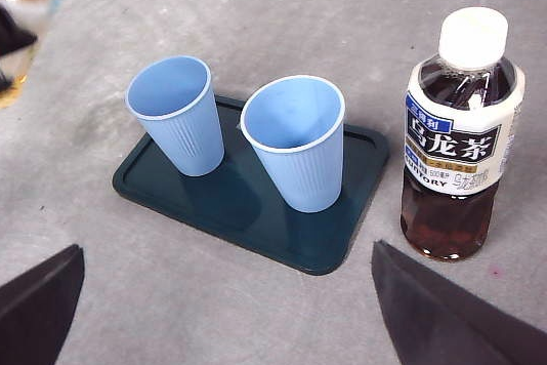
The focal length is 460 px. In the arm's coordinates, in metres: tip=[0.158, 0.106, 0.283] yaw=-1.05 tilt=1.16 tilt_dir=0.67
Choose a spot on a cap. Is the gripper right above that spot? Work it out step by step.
Cap: pixel (472, 35)
Going straight down, the gripper lands: below the picture
Offset right in the picture ≈ 0.111 m
Offset up in the picture ≈ 0.141 m
Picture right, in the arm's axes = (cos(yaw), sin(yaw)) = (cos(-1.05), sin(-1.05)) = (0.498, -0.867)
Picture up, in the arm's axes = (-sin(yaw), cos(yaw)) = (0.867, 0.498)
Move = offset right × picture right + offset up × picture up = 0.111 × (0.498, -0.867) + 0.141 × (0.867, 0.498) = (0.178, -0.026) m
Goal = tip + move = (0.158, 0.106) + (0.178, -0.026) = (0.336, 0.080) m
Length of the move = √(0.178² + (-0.026)²) = 0.180 m
Lined up (within 0.02 m)? 0.180 ≥ 0.02, so no
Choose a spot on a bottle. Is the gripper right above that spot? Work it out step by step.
Bottle: pixel (466, 92)
Going straight down, the gripper lands: below the picture
Offset right in the picture ≈ 0.106 m
Offset up in the picture ≈ 0.132 m
Picture right, in the arm's axes = (cos(yaw), sin(yaw)) = (cos(-1.05), sin(-1.05)) = (0.498, -0.867)
Picture up, in the arm's axes = (-sin(yaw), cos(yaw)) = (0.867, 0.498)
Move = offset right × picture right + offset up × picture up = 0.106 × (0.498, -0.867) + 0.132 × (0.867, 0.498) = (0.167, -0.026) m
Goal = tip + move = (0.158, 0.106) + (0.167, -0.026) = (0.325, 0.080) m
Length of the move = √(0.167² + (-0.026)²) = 0.169 m
Lined up (within 0.02 m)? 0.169 ≥ 0.02, so no
